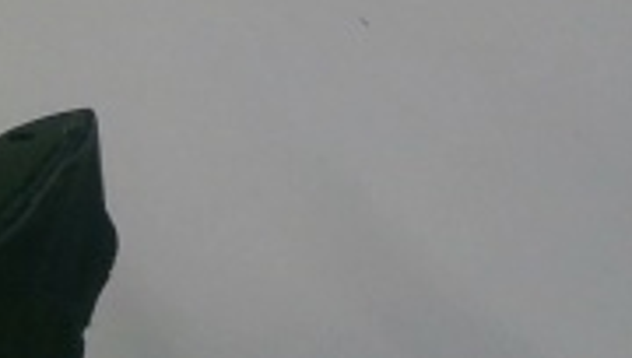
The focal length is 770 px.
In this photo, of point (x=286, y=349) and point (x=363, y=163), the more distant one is point (x=363, y=163).
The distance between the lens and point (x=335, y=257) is 191mm.
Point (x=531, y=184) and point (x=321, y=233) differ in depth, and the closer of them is point (x=321, y=233).
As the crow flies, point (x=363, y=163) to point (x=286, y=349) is 61mm.
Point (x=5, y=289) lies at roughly 70mm from the camera.
